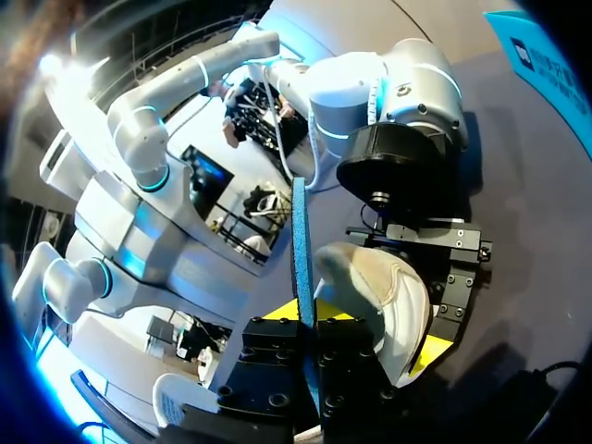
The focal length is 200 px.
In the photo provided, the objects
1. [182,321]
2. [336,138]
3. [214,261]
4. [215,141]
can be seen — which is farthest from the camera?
[215,141]

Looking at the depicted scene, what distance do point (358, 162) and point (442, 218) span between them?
0.07 metres

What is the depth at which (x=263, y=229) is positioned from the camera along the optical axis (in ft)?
8.81

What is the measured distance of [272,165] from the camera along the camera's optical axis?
3119 millimetres

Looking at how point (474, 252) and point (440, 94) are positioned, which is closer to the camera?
point (474, 252)

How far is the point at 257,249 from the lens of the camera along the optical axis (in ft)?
5.52

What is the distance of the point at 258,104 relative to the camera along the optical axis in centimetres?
118.1

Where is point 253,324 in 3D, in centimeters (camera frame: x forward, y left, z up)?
(8.4, 2.7, -4.7)

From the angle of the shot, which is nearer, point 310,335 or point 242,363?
point 242,363

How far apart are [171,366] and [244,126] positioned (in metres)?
2.99

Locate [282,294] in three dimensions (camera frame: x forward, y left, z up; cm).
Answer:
(33.4, 4.8, -12.1)

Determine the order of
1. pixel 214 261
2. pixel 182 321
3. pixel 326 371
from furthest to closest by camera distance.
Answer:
pixel 182 321 > pixel 214 261 > pixel 326 371

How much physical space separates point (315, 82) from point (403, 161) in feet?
0.64

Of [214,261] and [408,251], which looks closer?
[408,251]

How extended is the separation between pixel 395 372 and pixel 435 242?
0.09 metres

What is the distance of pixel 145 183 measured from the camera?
1.393 feet

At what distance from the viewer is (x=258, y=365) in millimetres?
63

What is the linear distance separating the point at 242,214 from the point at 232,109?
1813mm

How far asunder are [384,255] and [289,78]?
0.39 meters

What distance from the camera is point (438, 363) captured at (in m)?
0.10

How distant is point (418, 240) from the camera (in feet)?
0.40

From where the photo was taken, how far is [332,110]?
0.22 meters

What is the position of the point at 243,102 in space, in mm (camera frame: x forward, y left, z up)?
(1169, 485, 928)
